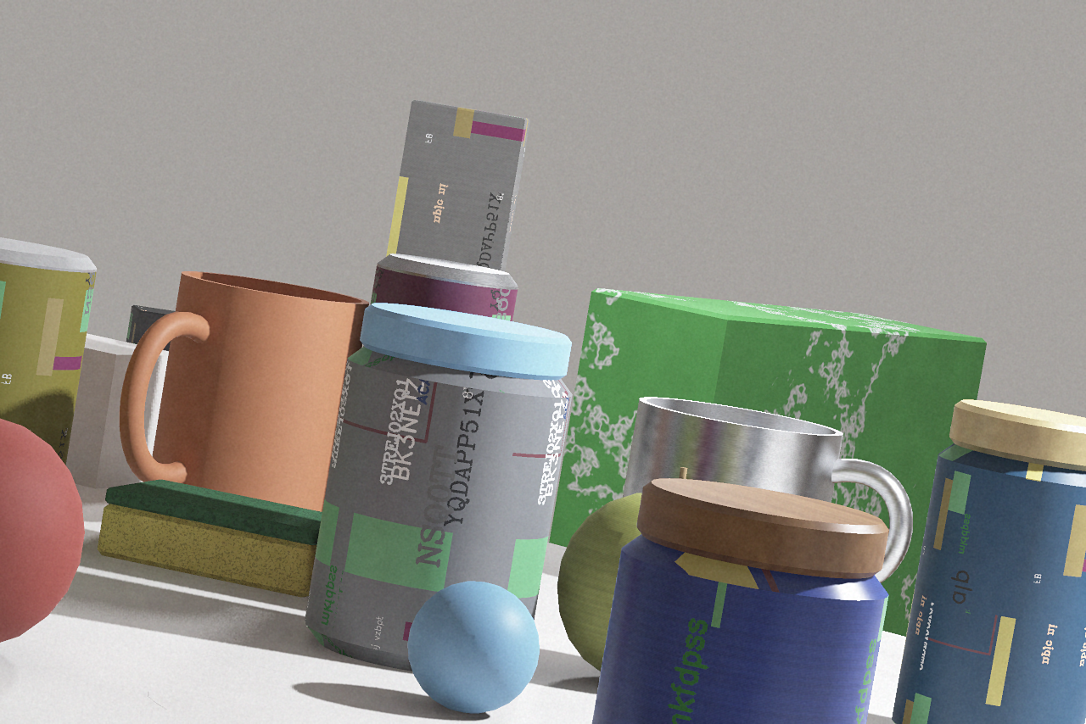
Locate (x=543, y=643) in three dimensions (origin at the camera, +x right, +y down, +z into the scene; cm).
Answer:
(0.0, 10.5, 134.8)

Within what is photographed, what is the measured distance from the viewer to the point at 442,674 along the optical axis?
3.793 feet

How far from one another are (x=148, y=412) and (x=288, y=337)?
0.167 m

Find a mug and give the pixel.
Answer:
(243, 387)

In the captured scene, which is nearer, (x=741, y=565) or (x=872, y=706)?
(x=741, y=565)

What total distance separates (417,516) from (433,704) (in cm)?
7.7

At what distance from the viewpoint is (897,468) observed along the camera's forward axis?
140.36 inches

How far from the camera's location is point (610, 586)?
1.254m

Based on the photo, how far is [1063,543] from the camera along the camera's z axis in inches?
48.48

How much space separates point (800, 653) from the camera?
3.213 feet

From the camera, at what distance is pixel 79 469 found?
5.177ft

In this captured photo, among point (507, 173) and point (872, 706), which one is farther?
point (507, 173)

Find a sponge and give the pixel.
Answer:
[211,535]

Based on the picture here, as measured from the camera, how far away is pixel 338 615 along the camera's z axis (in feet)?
4.071

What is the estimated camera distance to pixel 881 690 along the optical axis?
4.504ft

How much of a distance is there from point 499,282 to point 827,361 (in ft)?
6.972

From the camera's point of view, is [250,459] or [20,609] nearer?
[20,609]

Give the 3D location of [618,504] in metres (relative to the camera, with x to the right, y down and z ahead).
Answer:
(0.027, 0.050, 1.276)

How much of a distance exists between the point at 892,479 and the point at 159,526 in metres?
0.326
